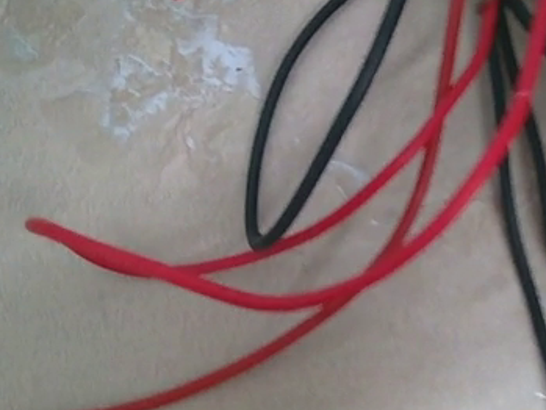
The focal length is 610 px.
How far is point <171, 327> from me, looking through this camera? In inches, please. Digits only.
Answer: 6.0
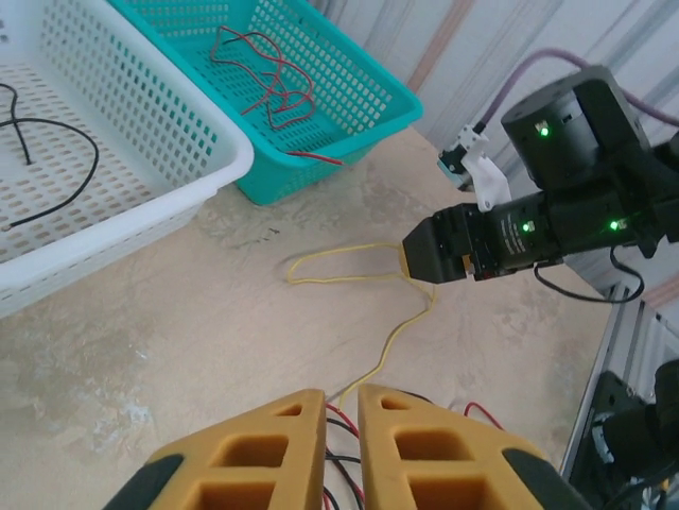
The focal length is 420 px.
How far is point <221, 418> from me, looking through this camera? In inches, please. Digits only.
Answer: 12.4
